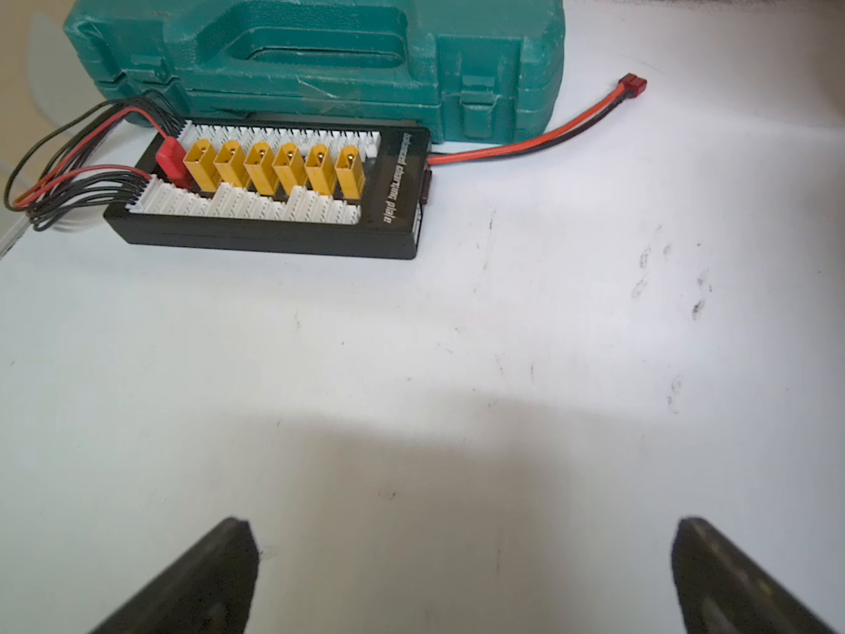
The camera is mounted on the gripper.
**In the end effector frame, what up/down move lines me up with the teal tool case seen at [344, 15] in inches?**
4.3 in up

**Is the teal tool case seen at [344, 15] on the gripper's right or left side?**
left

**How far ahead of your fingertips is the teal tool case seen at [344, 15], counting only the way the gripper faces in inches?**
7.8 in

